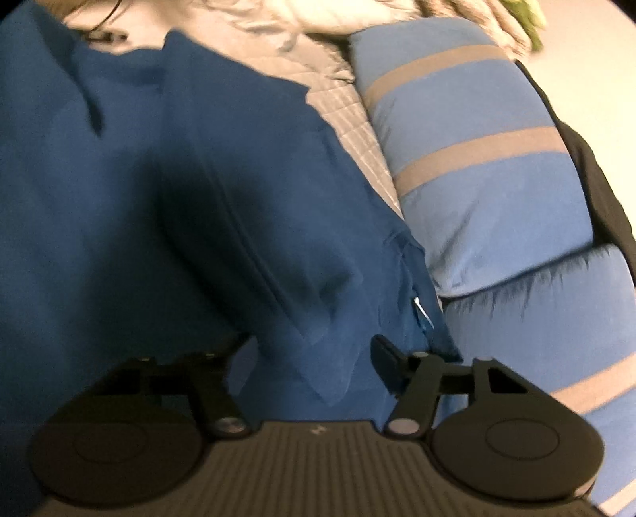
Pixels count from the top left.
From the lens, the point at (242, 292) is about 15.6 cm away.
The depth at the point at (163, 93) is 15.8 cm.
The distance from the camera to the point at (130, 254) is 12.8 cm.
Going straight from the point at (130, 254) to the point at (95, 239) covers 2.1 cm.
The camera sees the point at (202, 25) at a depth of 27.3 cm.
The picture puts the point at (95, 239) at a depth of 11.2 cm.
